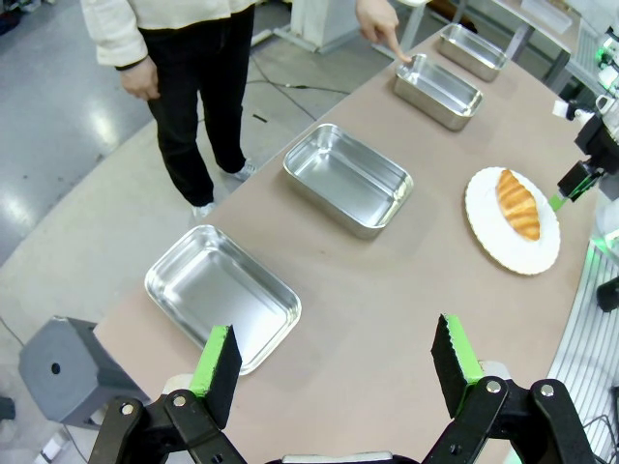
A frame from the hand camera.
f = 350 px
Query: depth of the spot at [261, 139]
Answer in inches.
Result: 68.3 in
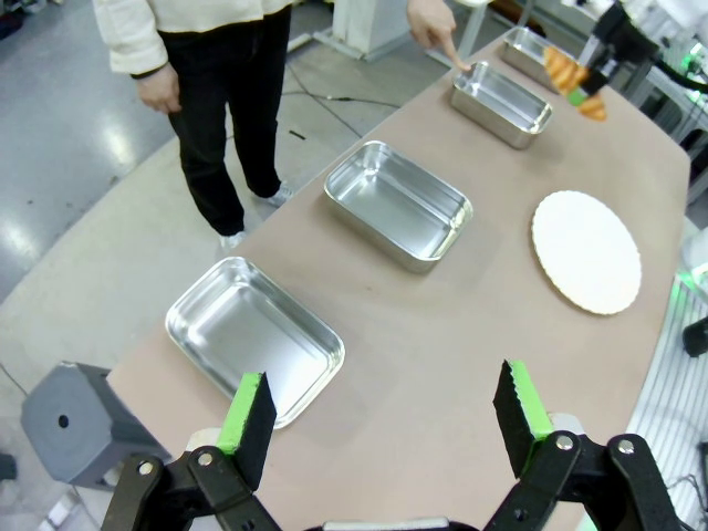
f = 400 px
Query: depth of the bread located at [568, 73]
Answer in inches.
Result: 19.1 in
